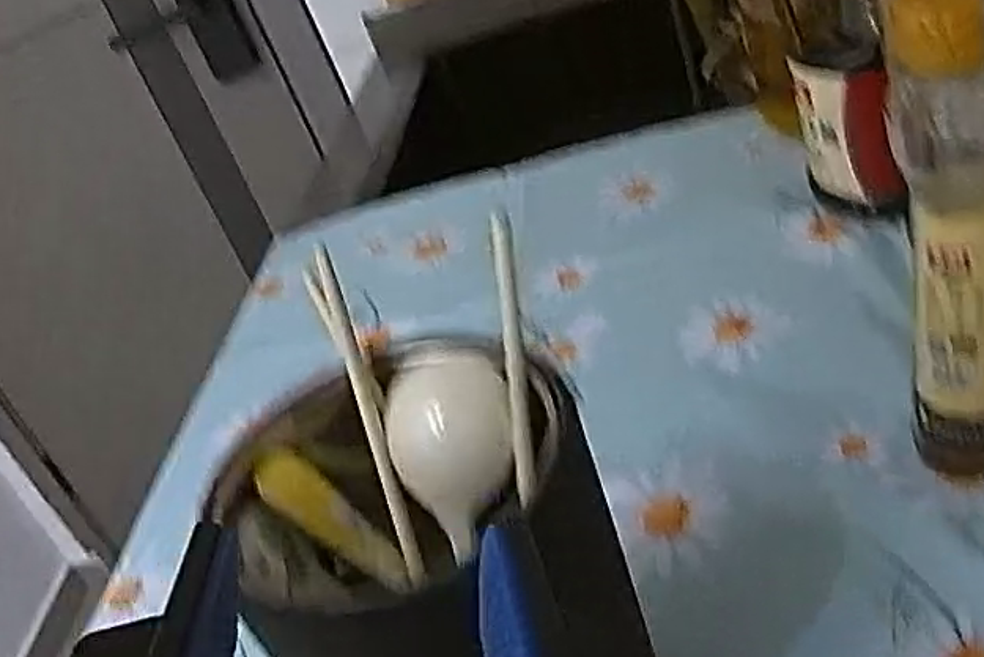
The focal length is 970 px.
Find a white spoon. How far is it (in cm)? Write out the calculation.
Position in the image: (444, 400)
Edges: (393, 463), (513, 454)
Span in pixels = sqrt((513 - 393)^2 + (463 - 454)^2) = 120 px
Actual span: about 3.6 cm
Distance from the camera = focal length * actual span / span in pixels = 970 * 3.6 / 120 = 29.1 cm
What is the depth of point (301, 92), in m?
1.286
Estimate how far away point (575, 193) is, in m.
0.677
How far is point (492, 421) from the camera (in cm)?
27.0
